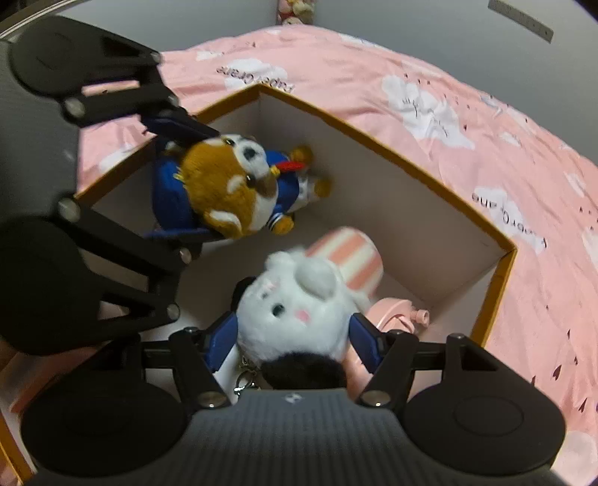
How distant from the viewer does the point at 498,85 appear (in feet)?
3.702

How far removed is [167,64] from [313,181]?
2.308 feet

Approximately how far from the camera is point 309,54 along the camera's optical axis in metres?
0.516

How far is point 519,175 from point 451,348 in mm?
588

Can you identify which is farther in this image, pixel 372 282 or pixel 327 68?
pixel 327 68

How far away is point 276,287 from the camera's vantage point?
13.6cm

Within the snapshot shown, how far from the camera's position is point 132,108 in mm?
96

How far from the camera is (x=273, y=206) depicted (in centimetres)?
17.6

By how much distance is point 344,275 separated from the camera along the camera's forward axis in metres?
0.160

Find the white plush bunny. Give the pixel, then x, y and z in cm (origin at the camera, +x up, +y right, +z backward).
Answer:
(295, 310), at (-2.7, 0.1, -12.8)

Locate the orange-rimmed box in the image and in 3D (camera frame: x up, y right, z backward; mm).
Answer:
(411,165), at (53, 70, -152)

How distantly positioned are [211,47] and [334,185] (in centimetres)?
83.4

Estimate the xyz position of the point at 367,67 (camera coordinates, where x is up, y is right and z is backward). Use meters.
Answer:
(0.402, 0.158, -0.499)

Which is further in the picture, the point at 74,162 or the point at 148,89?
the point at 148,89

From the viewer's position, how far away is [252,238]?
250 millimetres

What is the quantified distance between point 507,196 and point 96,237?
1.795ft

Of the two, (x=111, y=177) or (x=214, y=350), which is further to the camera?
(x=111, y=177)

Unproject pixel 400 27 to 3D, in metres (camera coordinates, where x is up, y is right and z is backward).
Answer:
(1.460, 0.692, -1.281)

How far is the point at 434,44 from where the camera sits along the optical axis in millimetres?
1227
